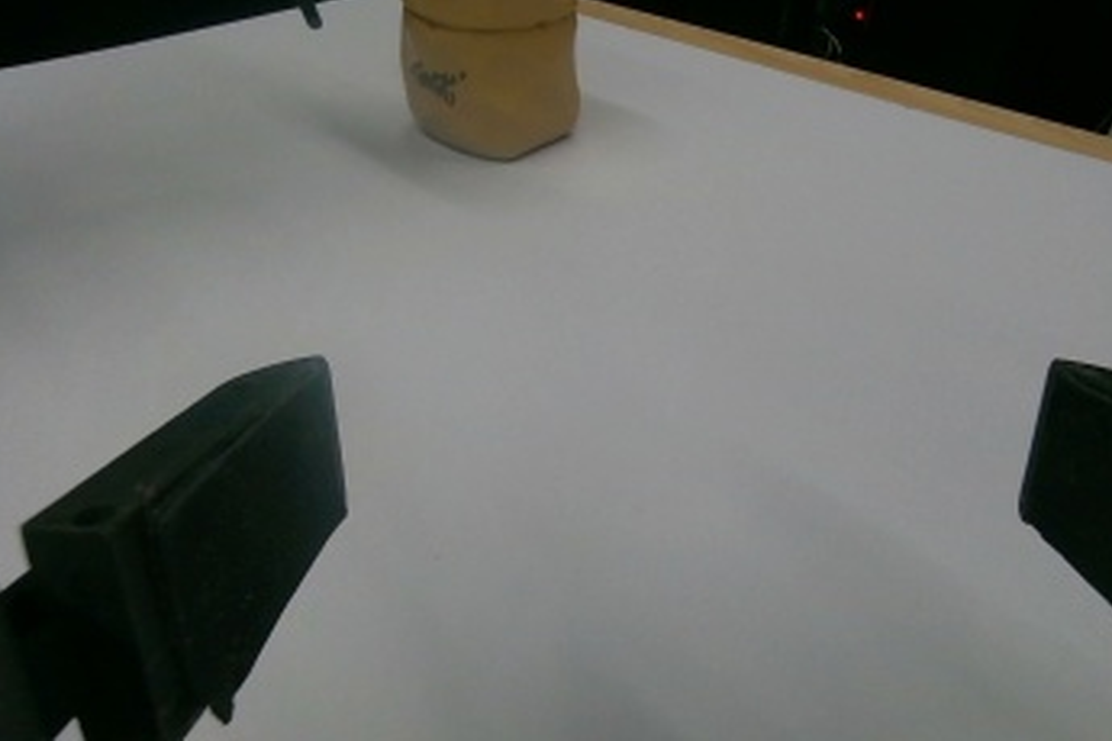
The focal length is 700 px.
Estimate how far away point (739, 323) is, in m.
0.234
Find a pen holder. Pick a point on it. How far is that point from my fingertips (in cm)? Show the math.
Where the fingertips would meet: at (672, 395), depth ≈ 11.2 cm
Pen holder: at (488, 27), depth ≈ 28.1 cm
Forward = object depth - fingertip depth = 28.1 - 11.2 = 16.9 cm
Right of the fingertips ≈ -6.1 cm
Down from the fingertips ≈ -13.8 cm
Straight-line distance = √(forward² + right² + down²) = √(16.9² + (-6.1)² + (-13.8)²) = 22.7 cm
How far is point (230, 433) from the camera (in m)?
0.068
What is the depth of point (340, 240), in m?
0.267
